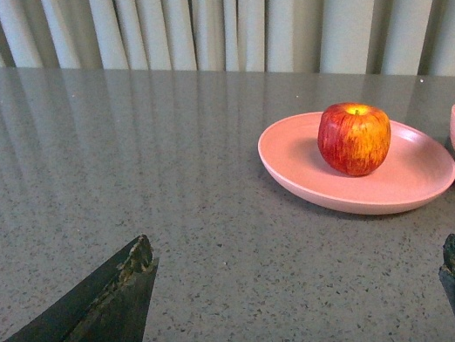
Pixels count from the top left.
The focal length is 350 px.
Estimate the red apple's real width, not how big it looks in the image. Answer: ~68mm
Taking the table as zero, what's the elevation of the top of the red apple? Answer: ~68mm
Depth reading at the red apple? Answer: ~316mm
